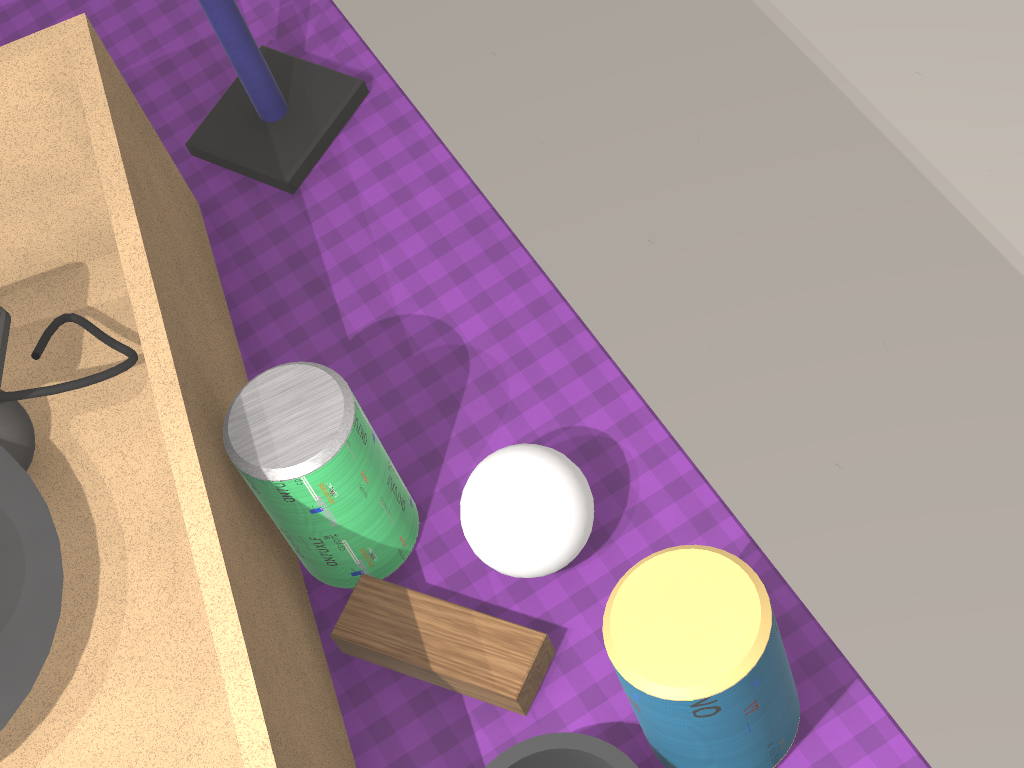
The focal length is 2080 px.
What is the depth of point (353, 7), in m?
2.24
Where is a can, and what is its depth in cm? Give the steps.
Pixel: (321, 473)
Edges: (265, 508), (380, 442)
Size in pixels = √((380 - 265)² + (508 - 442)²) = 133 px
Real size ≈ 6.4 cm
Depth = focal length · real size / size in pixels = 2080 · 6.4 / 133 = 100.1 cm
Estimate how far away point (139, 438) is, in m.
1.15
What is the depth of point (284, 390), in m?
1.00
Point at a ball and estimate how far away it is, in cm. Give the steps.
Pixel: (527, 510)
Edges: (460, 511), (593, 511)
Size in pixels = 593 - 460 = 133 px
Real size ≈ 6.5 cm
Depth = focal length · real size / size in pixels = 2080 · 6.5 / 133 = 101.7 cm
